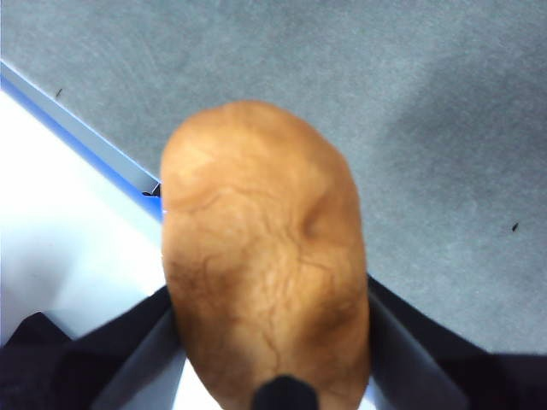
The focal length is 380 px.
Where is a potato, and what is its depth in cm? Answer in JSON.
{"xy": [265, 262], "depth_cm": 8.3}
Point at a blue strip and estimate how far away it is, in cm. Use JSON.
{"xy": [150, 204], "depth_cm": 30.4}
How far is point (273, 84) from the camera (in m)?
0.278
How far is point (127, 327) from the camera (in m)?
0.088
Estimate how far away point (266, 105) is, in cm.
9.5
